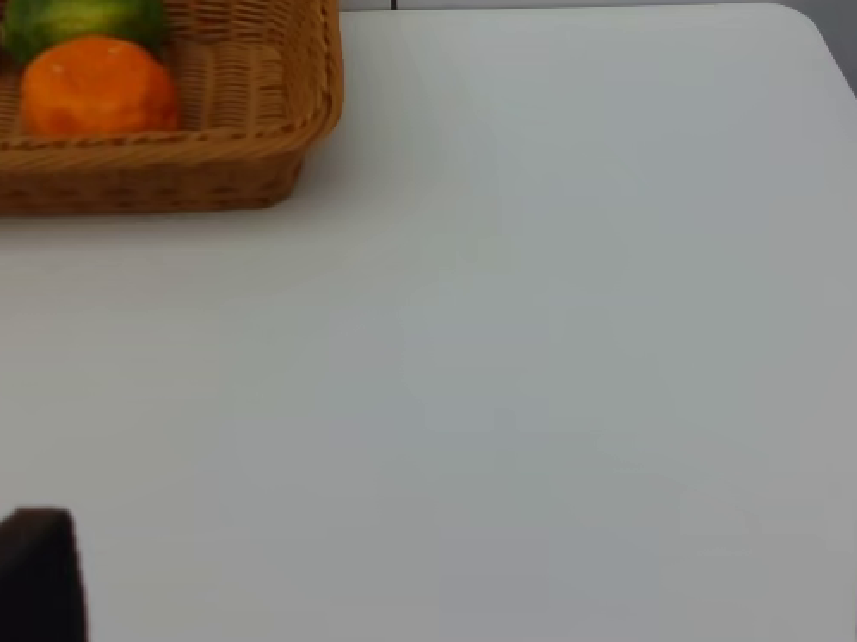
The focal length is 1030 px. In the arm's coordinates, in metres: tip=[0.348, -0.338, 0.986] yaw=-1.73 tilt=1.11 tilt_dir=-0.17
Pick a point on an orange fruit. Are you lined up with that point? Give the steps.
Orange fruit: at (97, 88)
Where the gripper would land if lowered straight down: below the image
Error right in the image ~ -0.163 m
Error up in the image ~ 0.347 m
Image right, in the arm's axes = (cos(yaw), sin(yaw)) = (cos(-1.73), sin(-1.73)) = (-0.159, -0.987)
Image up, in the arm's axes = (-sin(yaw), cos(yaw)) = (0.987, -0.159)
Move = error right * image right + error up * image up = -0.163 * (-0.159, -0.987) + 0.347 * (0.987, -0.159) = (0.368, 0.106) m
Goal = tip + move = (0.348, -0.338) + (0.368, 0.106) = (0.716, -0.232) m
Distance to move = sqrt(0.368**2 + 0.106**2) = 0.383 m
Lined up (within 0.02 m)? 0.383 >= 0.02, so no
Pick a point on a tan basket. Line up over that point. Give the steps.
Tan basket: at (148, 167)
Where the gripper would land if lowered straight down: below the image
Error right in the image ~ -0.133 m
Error up in the image ~ 0.300 m
Image right, in the arm's axes = (cos(yaw), sin(yaw)) = (cos(-1.73), sin(-1.73)) = (-0.159, -0.987)
Image up, in the arm's axes = (-sin(yaw), cos(yaw)) = (0.987, -0.159)
Move = error right * image right + error up * image up = -0.133 * (-0.159, -0.987) + 0.300 * (0.987, -0.159) = (0.317, 0.084) m
Goal = tip + move = (0.348, -0.338) + (0.317, 0.084) = (0.665, -0.254) m
Distance to move = sqrt(0.317**2 + 0.084**2) = 0.328 m
Lined up to begin with (within 0.02 m)? 0.328 >= 0.02, so no
